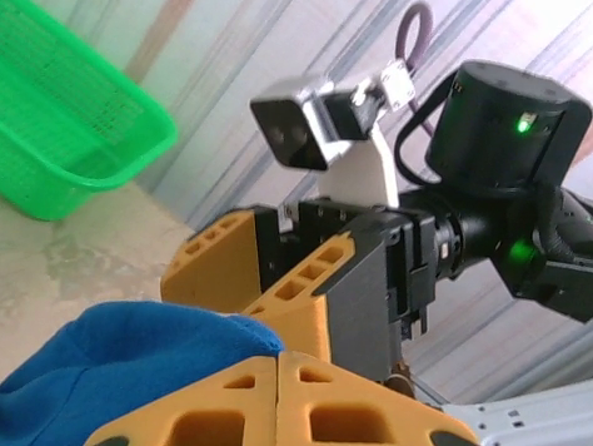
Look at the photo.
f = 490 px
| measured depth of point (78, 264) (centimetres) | 51.4 |
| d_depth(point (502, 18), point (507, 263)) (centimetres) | 29.6 |
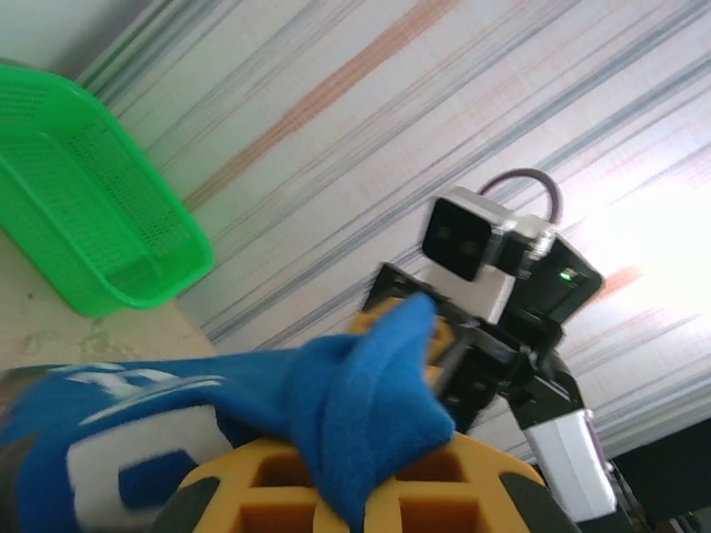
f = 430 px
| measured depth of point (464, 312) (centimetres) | 25.8 |
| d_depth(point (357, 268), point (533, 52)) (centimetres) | 12.7 |
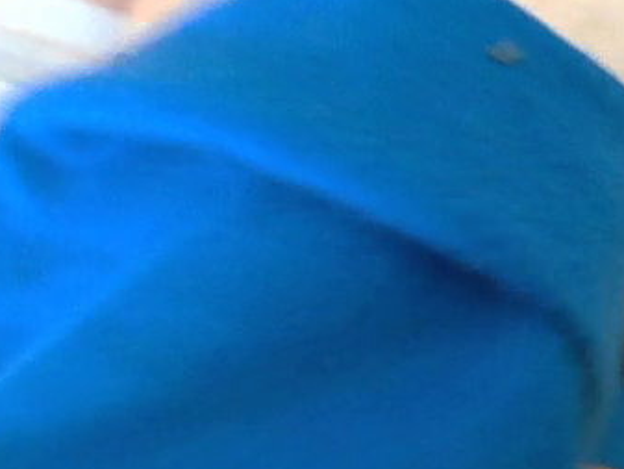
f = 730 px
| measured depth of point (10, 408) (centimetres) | 6.5 |
